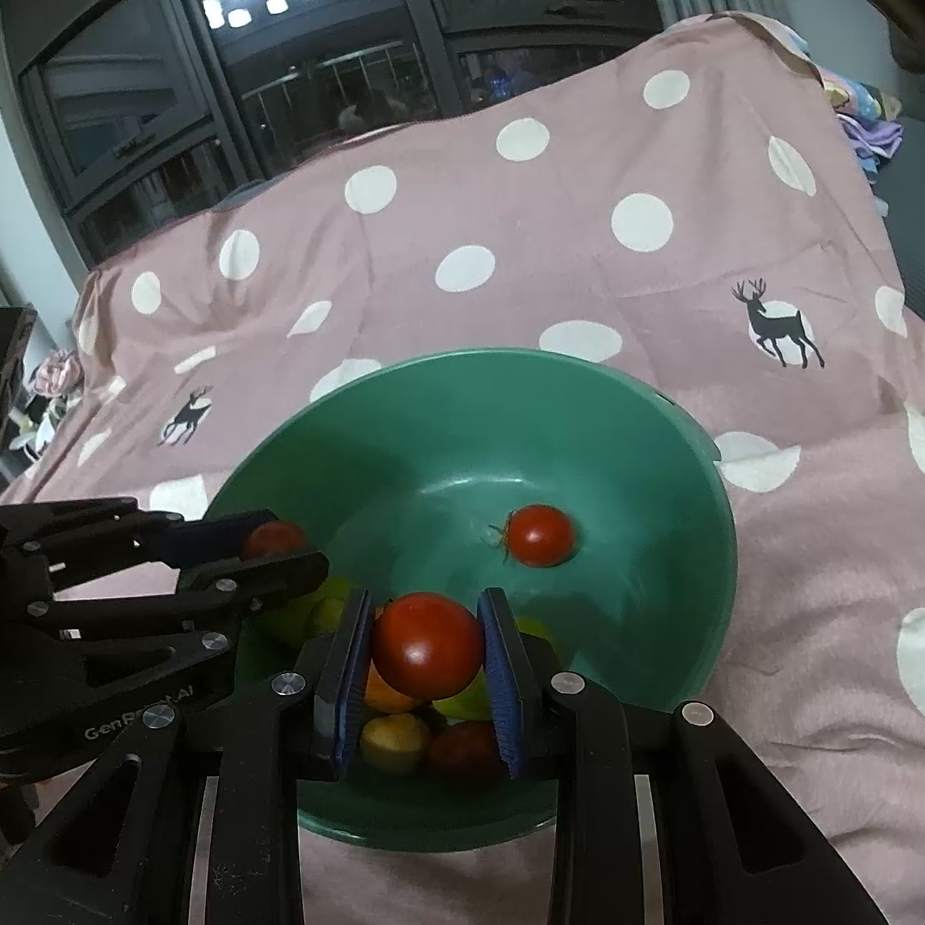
[request] Determine whether the bright red tomato is narrower than 5 centimeters.
[A] No [B] Yes
[reply] B
[request] Camera-to-bright red tomato range?
[A] 9.9 centimeters [B] 14.3 centimeters
[reply] A
